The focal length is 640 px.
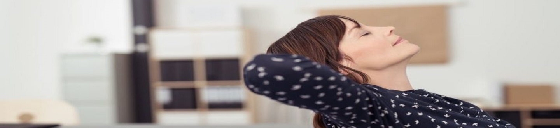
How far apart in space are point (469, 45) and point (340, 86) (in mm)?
4592

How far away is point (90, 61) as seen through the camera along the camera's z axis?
16.9 feet

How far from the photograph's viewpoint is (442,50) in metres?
5.13

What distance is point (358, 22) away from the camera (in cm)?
118

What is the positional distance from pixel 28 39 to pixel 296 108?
107 inches

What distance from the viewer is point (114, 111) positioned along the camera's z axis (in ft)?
17.0

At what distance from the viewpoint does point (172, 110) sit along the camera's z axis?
5258 millimetres

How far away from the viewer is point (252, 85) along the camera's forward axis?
2.62 feet

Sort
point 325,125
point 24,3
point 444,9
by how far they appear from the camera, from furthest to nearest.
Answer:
point 24,3, point 444,9, point 325,125

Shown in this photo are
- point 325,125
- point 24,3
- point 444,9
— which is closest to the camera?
point 325,125

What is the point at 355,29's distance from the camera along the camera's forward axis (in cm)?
113

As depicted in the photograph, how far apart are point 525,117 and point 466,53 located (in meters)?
0.71

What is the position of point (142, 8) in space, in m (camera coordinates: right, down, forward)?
(-1.13, -0.46, 5.31)

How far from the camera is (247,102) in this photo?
202 inches

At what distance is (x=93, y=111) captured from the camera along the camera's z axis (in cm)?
525

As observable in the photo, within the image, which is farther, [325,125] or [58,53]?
[58,53]

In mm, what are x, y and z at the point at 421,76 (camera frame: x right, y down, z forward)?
(1152, 106, 5238)

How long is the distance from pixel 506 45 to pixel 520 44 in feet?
0.34

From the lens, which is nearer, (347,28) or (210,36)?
(347,28)

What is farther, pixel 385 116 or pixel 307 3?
pixel 307 3

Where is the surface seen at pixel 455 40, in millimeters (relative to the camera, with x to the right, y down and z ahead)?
(1405, -191, 5160)

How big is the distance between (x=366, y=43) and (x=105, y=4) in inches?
201

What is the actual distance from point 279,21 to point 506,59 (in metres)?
1.84
